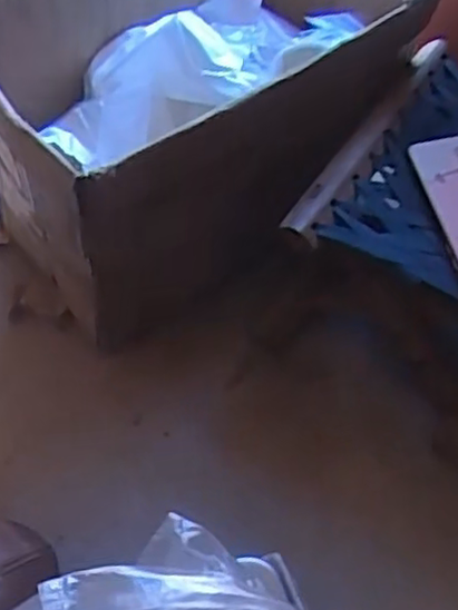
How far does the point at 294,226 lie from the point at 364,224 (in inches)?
2.21

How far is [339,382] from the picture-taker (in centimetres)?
67.2

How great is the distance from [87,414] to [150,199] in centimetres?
23.2

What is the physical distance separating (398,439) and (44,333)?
1.092 feet

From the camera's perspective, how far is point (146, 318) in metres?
0.686

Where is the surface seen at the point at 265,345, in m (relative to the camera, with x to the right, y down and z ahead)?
(0.033, 0.039, 0.688)

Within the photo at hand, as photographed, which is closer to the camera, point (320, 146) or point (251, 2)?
point (320, 146)

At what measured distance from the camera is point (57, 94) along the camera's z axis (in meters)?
0.664

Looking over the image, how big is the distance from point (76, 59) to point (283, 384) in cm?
33.7

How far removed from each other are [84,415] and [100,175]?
0.253 metres

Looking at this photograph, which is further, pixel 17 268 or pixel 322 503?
pixel 17 268

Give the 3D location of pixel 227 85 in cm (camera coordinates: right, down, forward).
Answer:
(-0.3, -17.9, 62.8)

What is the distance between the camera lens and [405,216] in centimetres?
58.2

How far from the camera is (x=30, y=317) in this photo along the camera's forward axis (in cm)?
67.6

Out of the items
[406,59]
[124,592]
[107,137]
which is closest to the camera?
[124,592]

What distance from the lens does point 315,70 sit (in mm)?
550

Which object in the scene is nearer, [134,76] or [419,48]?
[134,76]

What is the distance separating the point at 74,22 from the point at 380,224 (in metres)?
0.296

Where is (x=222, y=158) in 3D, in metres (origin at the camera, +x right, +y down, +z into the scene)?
(-0.006, -0.100, 0.525)

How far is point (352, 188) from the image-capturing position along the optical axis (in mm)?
586

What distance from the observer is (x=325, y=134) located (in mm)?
596

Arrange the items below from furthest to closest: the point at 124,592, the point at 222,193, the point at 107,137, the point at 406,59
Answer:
the point at 406,59
the point at 107,137
the point at 222,193
the point at 124,592

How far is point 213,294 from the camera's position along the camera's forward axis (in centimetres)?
69.2
